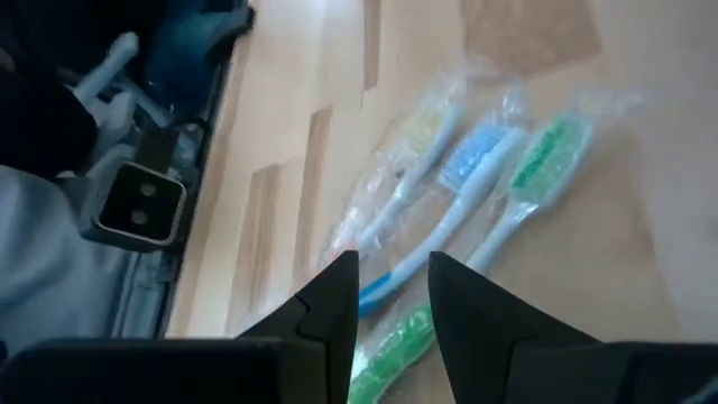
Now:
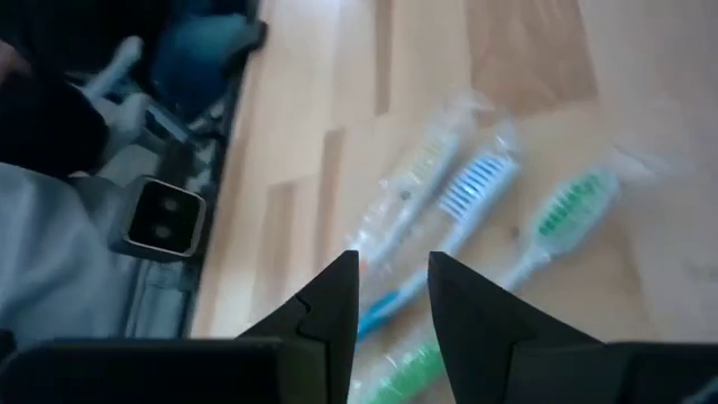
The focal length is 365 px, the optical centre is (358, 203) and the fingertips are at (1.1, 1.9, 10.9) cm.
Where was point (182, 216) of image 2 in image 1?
[160, 202]
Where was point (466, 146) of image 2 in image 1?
[466, 114]
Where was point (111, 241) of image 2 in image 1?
[83, 229]
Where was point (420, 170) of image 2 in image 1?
[416, 142]
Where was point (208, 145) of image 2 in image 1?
[191, 134]
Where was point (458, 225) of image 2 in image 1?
[458, 198]
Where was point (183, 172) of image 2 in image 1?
[162, 157]
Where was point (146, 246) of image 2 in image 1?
[120, 232]
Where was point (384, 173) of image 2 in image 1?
[374, 147]
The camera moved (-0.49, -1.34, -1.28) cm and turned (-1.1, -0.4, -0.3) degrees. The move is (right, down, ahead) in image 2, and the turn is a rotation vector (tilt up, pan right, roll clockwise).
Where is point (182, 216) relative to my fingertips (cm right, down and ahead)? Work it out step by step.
In image 1: (160, 202)
Lens distortion: small
Corrected for the turn = (160, 202) rotated by (1.1, 0.4, 0.3) degrees = (163, 194)
Disparity in y = 194 − 216 = -22 px
Pixels from centre = 194 − 203 = -9 px
Depth = (focal length × move down − pixels from centre × move ahead) / disparity = (365 × (-1.34) − (-9) × (-1.28)) / (-22) = (-489.1 − 11.52) / (-22) = -500.62 / (-22) = 22.8 cm
Right of the camera = (x − centre x) × depth / focal length = (182 − 358) × 22.8 / 365 = -11.0 cm
Down from the camera = (y − centre y) × depth / focal length = (216 − 203) × 22.8 / 365 = 0.8 cm
Offset = (right, down, depth) − fingertips = (-11.0, 0.8, 22.8) − (1.1, 1.9, 10.9) = (-12.1, -1.1, 11.9) cm
Between the fingers? no
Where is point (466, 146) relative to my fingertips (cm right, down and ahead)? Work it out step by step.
In image 1: (466, 114)
Lens distortion: small
Corrected for the turn = (466, 114) rotated by (1.1, 0.4, 0.3) degrees = (470, 107)
Disparity in y = 107 − 146 = -39 px
Pixels from centre = 107 − 203 = -96 px
Depth = (focal length × move down − pixels from centre × move ahead) / disparity = (365 × (-1.34) − (-96) × (-1.28)) / (-39) = (-489.1 − 122.88) / (-39) = -611.98 / (-39) = 15.7 cm
Right of the camera = (x − centre x) × depth / focal length = (466 − 358) × 15.7 / 365 = 4.6 cm
Down from the camera = (y − centre y) × depth / focal length = (146 − 203) × 15.7 / 365 = -2.5 cm
Offset = (right, down, depth) − fingertips = (4.6, -2.5, 15.7) − (1.1, 1.9, 10.9) = (3.5, -4.4, 4.8) cm
Between the fingers? no
